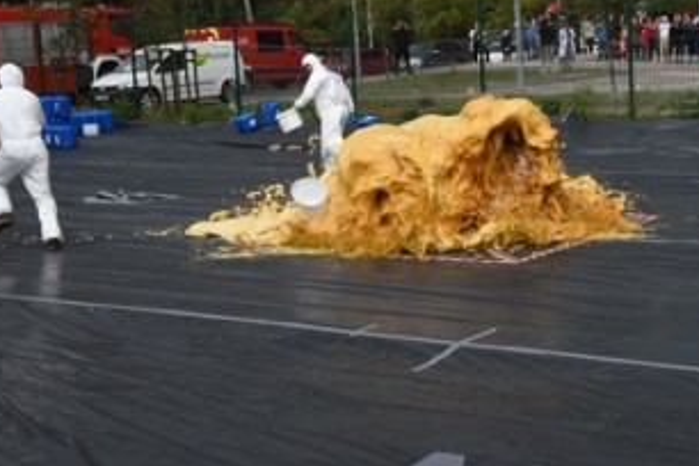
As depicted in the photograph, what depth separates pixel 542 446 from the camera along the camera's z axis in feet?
20.6

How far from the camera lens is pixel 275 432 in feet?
22.1

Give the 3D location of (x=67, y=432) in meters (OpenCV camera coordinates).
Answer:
(-1.42, 1.01, 6.95)

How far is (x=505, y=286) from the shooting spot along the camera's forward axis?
10085 millimetres

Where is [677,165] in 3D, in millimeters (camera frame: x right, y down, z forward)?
(4466, -910, 17739)

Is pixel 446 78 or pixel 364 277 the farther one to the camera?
pixel 446 78

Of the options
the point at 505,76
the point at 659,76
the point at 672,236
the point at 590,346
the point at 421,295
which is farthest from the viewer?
the point at 505,76

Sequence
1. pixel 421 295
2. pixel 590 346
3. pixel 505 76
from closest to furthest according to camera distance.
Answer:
pixel 590 346 → pixel 421 295 → pixel 505 76

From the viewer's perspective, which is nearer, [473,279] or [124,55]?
[473,279]

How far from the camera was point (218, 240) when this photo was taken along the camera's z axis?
13.1m

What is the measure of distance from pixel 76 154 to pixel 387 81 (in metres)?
10.6

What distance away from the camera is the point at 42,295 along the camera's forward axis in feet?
34.8

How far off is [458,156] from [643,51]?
76.4 feet

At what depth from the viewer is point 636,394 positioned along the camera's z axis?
6975 millimetres

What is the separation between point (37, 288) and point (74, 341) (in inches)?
81.2

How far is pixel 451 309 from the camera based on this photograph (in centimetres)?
935

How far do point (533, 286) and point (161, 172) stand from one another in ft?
36.4

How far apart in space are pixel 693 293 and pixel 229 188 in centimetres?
928

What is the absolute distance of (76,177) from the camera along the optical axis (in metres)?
20.0

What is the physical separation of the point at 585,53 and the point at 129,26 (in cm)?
1498

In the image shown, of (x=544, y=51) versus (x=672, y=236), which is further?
(x=544, y=51)

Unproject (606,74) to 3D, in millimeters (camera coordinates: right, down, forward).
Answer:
(5988, -3697, 30396)

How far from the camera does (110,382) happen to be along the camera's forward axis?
790 cm
